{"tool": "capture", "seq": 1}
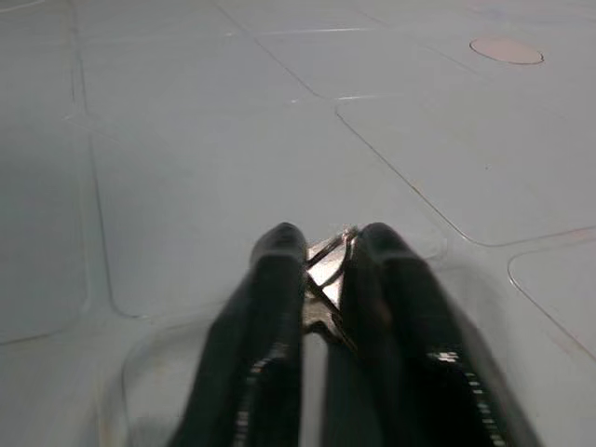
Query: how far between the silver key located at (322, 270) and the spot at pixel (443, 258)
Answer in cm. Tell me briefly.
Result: Somewhere around 3.8 centimeters.
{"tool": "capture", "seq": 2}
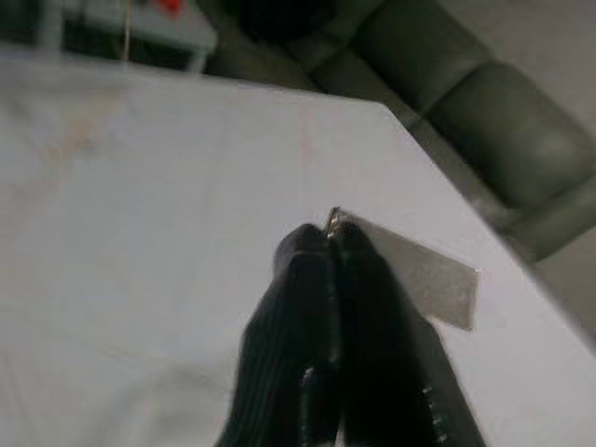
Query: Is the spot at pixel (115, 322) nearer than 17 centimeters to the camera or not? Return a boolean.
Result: False
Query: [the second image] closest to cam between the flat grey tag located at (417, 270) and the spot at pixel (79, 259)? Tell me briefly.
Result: The flat grey tag located at (417, 270) is nearer.
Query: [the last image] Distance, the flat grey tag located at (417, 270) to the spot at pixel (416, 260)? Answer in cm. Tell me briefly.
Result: It's about 0.3 centimeters.
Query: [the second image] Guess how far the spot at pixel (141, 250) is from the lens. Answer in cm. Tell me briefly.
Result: 26.1 centimeters.
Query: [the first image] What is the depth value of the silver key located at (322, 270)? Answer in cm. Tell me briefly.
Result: The silver key located at (322, 270) sits about 11.3 centimeters away.
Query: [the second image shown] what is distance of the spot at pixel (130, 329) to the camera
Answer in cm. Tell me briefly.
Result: Somewhere near 22.7 centimeters.
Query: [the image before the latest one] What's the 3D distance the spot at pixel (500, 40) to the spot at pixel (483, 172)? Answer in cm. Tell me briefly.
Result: Estimated: 19.4 centimeters.
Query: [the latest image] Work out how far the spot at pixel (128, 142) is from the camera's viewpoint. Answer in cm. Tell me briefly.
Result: Somewhere near 31.8 centimeters.
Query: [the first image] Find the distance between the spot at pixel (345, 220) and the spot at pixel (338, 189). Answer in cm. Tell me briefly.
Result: approx 1.8 centimeters
